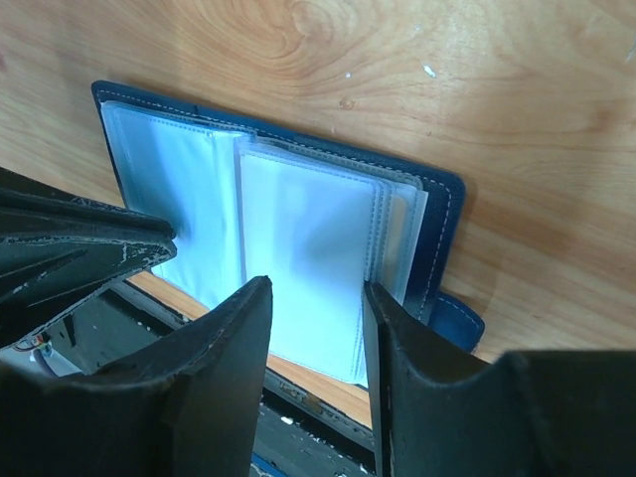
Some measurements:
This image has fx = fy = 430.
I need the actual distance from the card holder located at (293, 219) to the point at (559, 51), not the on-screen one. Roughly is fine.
~9 centimeters

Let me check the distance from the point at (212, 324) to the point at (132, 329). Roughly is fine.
Estimated: 22 centimeters.

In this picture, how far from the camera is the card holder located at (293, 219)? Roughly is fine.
That's 15 centimeters.

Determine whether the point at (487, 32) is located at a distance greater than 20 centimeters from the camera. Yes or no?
No

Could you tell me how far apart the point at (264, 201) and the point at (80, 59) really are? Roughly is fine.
approx 11 centimeters

